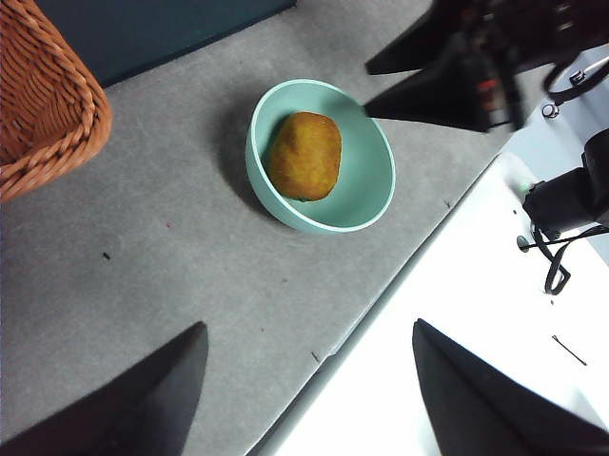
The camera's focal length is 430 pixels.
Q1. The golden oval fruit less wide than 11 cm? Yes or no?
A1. Yes

